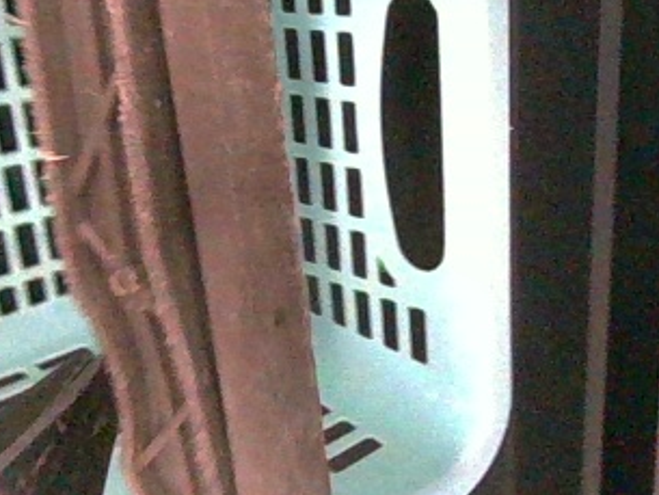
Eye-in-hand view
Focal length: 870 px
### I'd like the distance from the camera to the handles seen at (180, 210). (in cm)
The handles seen at (180, 210) sits about 9.8cm away.

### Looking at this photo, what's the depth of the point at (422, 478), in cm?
It's roughly 32.4cm from the lens.

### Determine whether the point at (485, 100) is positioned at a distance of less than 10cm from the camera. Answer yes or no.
No.

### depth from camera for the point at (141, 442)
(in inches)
About 4.1in.

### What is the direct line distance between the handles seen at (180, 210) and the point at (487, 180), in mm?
About 243mm apart.

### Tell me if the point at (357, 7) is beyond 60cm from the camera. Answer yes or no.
No.

